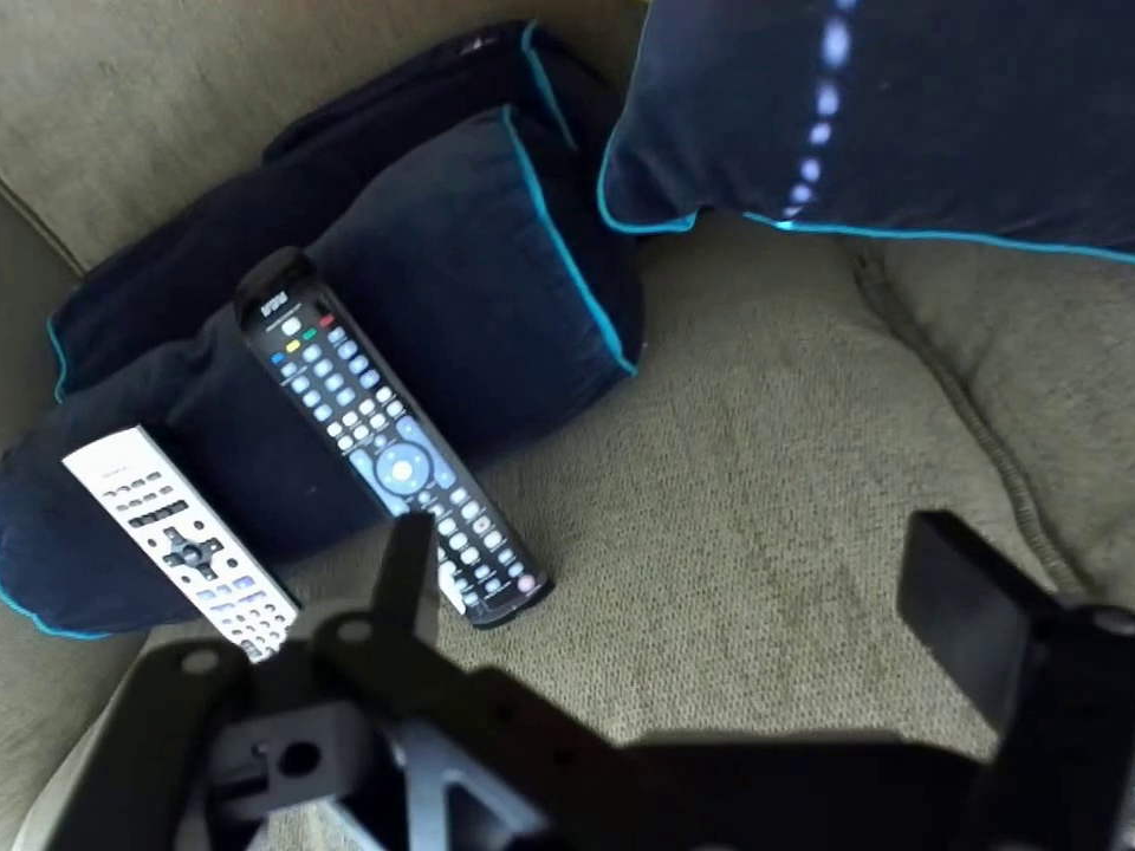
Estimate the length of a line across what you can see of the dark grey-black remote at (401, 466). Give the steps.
Actual size ≈ 20.9 cm
Endpoints: (253, 270), (513, 615)
Apparent size = √((513 - 253)² + (615 - 270)²) = 432 px
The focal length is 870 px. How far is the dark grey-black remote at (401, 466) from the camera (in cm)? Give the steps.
Distance from the camera = focal length × actual size / apparent size = 870 × 20.9 / 432 = 42.1 cm
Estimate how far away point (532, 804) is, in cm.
7.9
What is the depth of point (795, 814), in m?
0.085
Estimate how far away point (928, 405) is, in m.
0.470
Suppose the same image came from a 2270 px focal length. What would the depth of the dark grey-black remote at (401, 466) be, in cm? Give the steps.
Distance from the camera = focal length × actual size / apparent size = 2270 × 20.9 / 432 = 109.8 cm
